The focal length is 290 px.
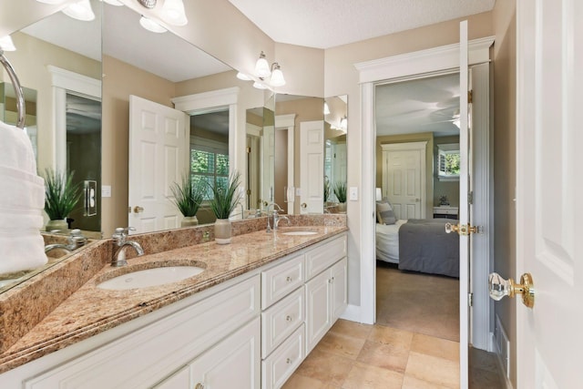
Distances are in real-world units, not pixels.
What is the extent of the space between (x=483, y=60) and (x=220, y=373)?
2557mm

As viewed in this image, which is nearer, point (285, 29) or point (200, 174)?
point (200, 174)

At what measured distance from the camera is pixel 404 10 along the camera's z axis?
2.16m

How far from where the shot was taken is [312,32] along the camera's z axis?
2.46 m

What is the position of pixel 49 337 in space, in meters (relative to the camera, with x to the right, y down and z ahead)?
(-0.50, 0.30, 0.61)

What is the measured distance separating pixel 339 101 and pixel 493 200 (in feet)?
4.86

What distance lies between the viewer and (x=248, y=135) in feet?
7.50

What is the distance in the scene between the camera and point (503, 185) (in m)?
1.85

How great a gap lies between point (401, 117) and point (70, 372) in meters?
5.56

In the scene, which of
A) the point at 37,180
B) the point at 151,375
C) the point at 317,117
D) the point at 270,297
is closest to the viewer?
the point at 37,180

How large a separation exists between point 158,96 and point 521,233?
1.68 meters

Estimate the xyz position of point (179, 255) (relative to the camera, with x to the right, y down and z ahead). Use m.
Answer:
(-0.56, 0.31, 1.46)

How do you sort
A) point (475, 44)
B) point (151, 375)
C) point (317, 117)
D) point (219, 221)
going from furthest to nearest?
point (317, 117) → point (475, 44) → point (219, 221) → point (151, 375)

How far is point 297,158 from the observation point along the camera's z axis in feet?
9.09

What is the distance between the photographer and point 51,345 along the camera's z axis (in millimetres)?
598

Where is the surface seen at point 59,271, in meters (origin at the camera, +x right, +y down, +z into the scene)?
(-0.64, 0.21, 0.80)

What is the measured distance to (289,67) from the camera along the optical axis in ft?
8.91

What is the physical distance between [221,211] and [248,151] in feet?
2.17

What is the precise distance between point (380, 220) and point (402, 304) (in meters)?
2.36

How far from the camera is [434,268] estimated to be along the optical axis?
396 cm

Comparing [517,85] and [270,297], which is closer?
[517,85]

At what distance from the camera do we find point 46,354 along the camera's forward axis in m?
0.60

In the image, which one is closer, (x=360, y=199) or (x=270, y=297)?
(x=270, y=297)
